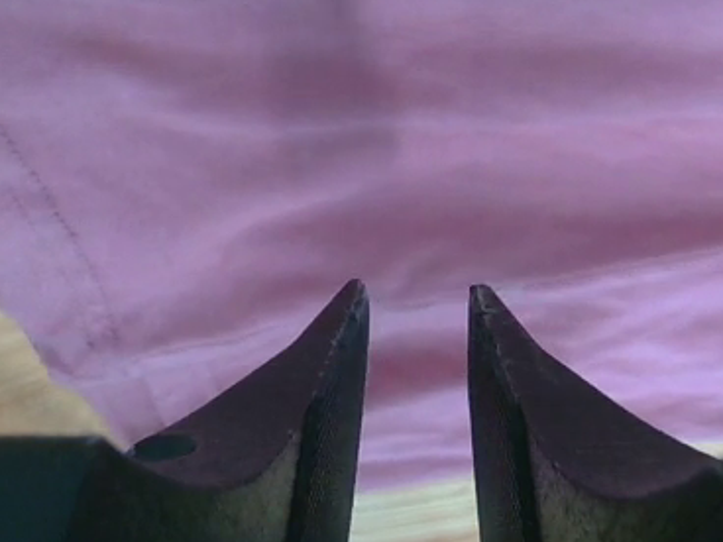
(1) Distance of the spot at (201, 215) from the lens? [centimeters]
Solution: Estimated at 18.3 centimeters.
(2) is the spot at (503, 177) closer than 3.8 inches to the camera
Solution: Nope.
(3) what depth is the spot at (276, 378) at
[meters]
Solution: 0.099 meters.
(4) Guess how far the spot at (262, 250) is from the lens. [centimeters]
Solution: Close to 19.3 centimeters.
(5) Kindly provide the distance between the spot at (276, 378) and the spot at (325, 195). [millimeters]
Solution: Roughly 86 millimeters in a straight line.
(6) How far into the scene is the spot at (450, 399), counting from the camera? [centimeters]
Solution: Roughly 24.2 centimeters from the viewpoint.
